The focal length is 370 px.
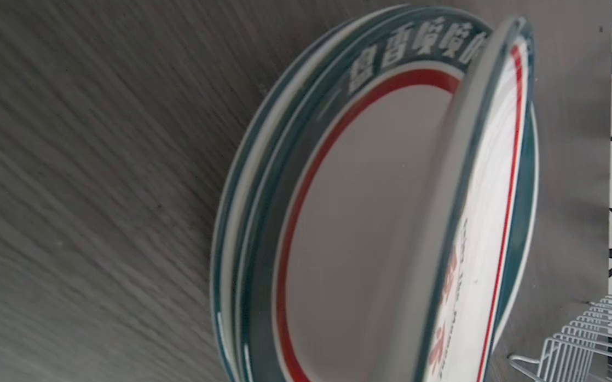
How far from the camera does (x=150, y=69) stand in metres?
0.125

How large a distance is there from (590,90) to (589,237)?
0.648 feet

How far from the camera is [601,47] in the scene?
0.348 metres

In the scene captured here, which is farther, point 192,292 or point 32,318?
point 192,292

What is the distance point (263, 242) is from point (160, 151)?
0.051 m

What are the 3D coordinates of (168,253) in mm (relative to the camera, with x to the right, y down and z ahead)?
(-48, 22, 136)

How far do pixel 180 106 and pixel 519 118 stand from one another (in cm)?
14.4

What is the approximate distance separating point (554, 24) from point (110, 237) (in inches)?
12.98

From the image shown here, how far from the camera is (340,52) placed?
11.3 cm

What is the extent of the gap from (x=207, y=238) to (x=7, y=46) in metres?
0.073

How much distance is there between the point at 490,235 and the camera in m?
0.191

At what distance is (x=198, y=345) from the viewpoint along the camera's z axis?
147 millimetres

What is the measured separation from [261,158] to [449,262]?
2.39 inches

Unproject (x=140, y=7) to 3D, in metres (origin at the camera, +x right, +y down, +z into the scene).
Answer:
(-0.048, -0.050, 0.122)

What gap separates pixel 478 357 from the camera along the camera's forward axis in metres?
0.195

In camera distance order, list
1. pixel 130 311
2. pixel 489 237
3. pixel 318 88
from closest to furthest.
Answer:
pixel 318 88 < pixel 130 311 < pixel 489 237

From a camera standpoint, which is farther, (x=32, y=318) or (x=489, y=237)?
(x=489, y=237)

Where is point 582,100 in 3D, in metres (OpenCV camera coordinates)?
(0.274, -0.084, 0.344)

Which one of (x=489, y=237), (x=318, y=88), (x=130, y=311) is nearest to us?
(x=318, y=88)

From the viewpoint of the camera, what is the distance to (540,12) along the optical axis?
26.3cm

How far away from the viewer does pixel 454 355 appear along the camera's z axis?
18.4cm

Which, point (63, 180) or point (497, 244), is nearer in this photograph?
point (63, 180)

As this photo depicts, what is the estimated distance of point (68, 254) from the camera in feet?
0.390
